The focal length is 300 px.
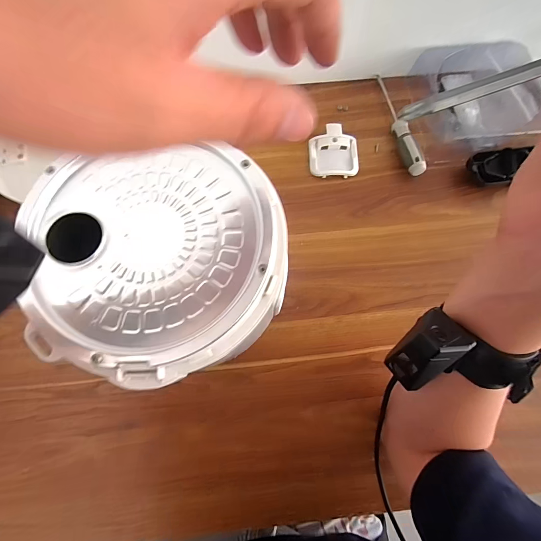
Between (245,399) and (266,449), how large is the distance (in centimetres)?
6.1

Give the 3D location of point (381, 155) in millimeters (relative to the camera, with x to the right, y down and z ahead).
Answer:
(170, -175, 466)

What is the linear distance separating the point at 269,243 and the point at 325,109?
14.47 inches

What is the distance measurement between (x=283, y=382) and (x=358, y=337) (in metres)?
0.112

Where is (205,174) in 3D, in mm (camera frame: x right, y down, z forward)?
(-51, -76, 239)

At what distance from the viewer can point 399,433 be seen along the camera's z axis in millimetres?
292

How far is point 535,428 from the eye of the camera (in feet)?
1.174

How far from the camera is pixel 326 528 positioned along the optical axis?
16.44 inches

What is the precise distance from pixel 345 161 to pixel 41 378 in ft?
1.637

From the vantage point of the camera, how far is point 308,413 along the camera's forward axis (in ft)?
1.216

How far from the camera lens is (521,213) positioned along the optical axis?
172 mm

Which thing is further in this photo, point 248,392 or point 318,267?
point 318,267

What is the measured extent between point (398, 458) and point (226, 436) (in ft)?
0.615

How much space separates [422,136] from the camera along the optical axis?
0.471 m

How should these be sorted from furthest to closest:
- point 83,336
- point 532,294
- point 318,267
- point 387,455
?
point 318,267 > point 387,455 > point 83,336 > point 532,294

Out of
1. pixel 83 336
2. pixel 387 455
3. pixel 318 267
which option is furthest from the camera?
pixel 318 267

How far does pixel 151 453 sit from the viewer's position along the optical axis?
353mm

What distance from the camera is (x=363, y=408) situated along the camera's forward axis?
1.196ft

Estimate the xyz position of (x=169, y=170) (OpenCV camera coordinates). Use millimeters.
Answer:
(-80, -79, 241)

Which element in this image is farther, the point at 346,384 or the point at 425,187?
the point at 425,187

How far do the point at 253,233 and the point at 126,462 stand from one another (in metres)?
0.318

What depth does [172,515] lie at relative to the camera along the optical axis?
34.5 cm
